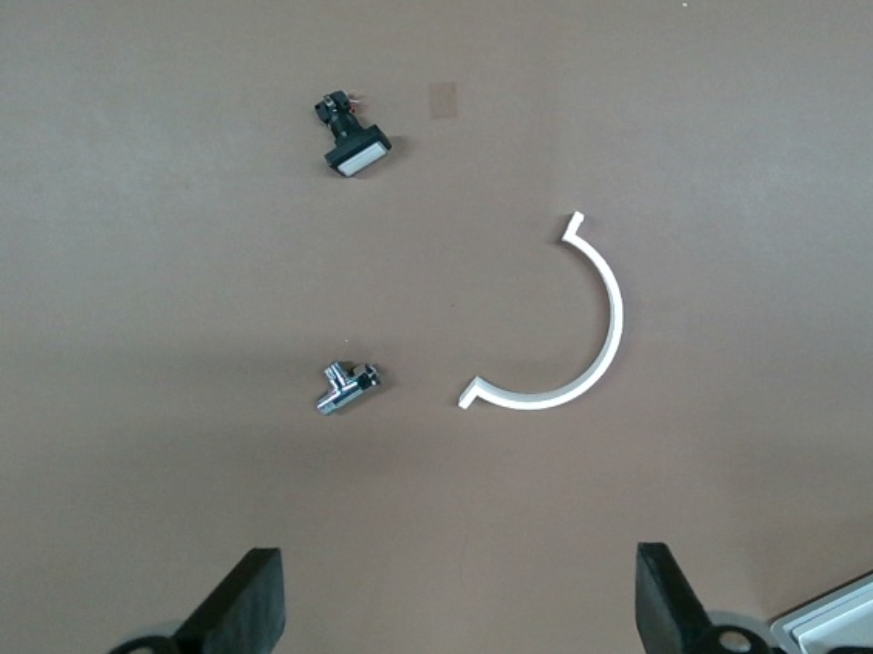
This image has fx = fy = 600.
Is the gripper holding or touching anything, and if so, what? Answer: Nothing that I can see
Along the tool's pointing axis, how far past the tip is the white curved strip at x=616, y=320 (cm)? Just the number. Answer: 35.5
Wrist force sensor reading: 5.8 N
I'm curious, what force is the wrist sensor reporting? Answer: 5.8 N
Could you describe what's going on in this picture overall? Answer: A camera looks down on a plain brownish-grey surface with a few separate items on it: a black part with a pale rectangular face, a shiny metal T-shaped fitting and a white curved strip with bent ends. Two dark gripper fingers reach in from the bottom edge, and part of a pale grey object shows in the bottom right corner.
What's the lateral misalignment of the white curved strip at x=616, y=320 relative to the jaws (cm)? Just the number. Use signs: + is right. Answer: 10.9
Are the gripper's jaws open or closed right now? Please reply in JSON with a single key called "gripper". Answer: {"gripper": "open"}
